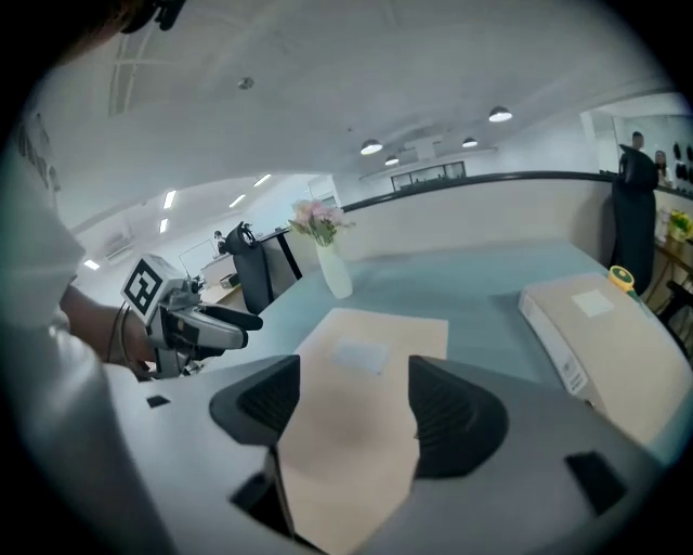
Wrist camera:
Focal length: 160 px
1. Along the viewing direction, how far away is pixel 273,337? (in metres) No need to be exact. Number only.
0.43
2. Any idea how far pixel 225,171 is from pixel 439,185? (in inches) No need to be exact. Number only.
126
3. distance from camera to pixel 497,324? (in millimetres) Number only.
247
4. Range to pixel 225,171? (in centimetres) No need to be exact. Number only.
205
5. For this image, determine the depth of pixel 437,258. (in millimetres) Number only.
561
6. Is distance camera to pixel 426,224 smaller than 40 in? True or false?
True.
